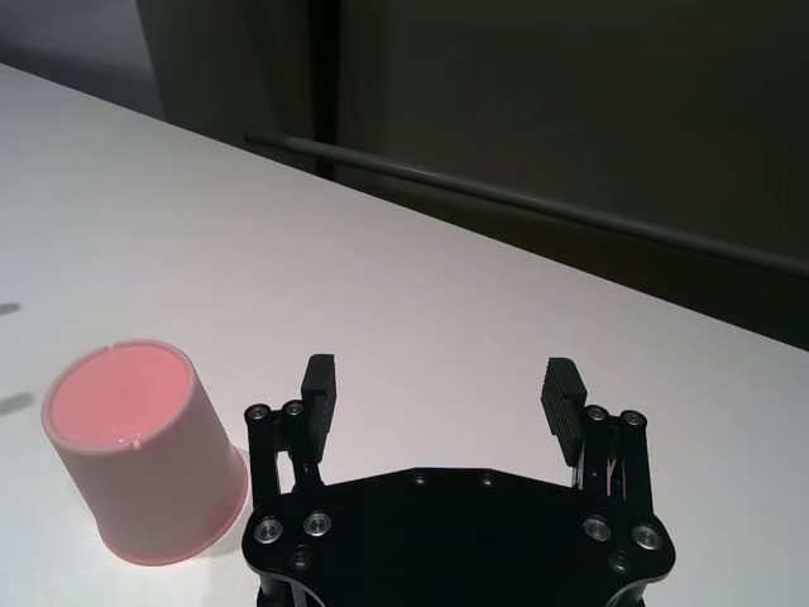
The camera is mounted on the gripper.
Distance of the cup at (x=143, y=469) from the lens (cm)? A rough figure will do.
The depth is 18 cm.
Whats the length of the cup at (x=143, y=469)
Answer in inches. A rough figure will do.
4 in or so.
